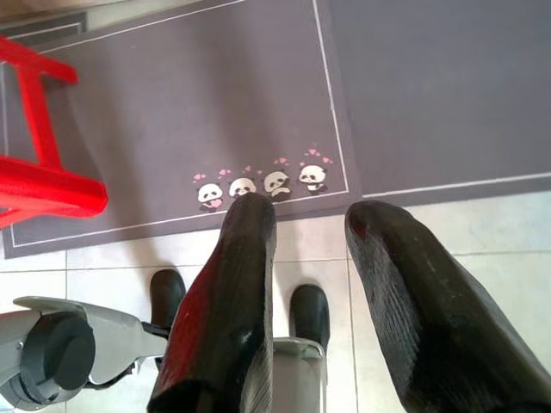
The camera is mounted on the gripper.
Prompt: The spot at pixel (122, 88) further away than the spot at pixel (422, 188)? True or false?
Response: True.

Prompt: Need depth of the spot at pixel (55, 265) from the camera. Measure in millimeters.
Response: Approximately 716mm.

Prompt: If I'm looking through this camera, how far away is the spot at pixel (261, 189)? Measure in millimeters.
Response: Approximately 649mm.

